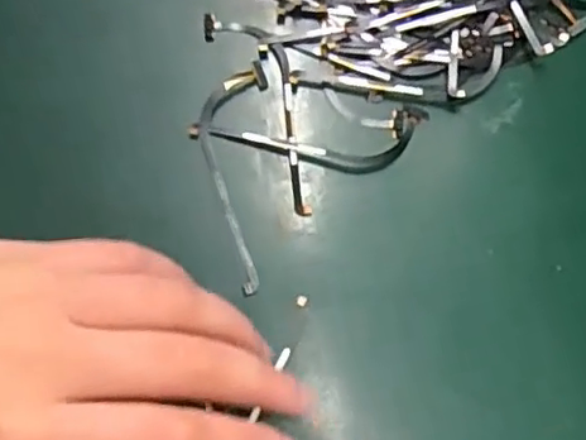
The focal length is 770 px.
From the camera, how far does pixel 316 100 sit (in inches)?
11.75

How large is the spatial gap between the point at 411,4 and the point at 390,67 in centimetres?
2.7

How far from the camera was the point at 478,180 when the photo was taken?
11.34 inches

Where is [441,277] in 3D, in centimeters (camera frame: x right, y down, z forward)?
(5.5, 2.1, 28.3)

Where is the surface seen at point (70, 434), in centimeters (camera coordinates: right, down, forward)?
(-5.7, 5.5, 20.1)

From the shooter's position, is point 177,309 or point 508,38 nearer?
point 177,309

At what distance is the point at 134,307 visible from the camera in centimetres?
22.0

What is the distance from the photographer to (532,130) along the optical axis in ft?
0.970

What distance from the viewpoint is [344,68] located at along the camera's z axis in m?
0.299

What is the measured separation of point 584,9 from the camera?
0.307 meters

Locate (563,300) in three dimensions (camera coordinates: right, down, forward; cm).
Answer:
(10.2, 3.0, 28.6)

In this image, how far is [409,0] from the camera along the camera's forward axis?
0.301 metres

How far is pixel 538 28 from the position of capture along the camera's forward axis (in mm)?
303

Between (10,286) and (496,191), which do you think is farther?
(496,191)

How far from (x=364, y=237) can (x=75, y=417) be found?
0.402 feet

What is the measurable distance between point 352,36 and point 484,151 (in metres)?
0.068

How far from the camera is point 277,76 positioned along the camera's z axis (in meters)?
0.296

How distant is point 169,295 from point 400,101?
12.3 cm

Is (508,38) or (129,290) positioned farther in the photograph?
(508,38)

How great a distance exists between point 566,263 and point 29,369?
193 mm

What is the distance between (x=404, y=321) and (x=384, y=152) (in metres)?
0.063
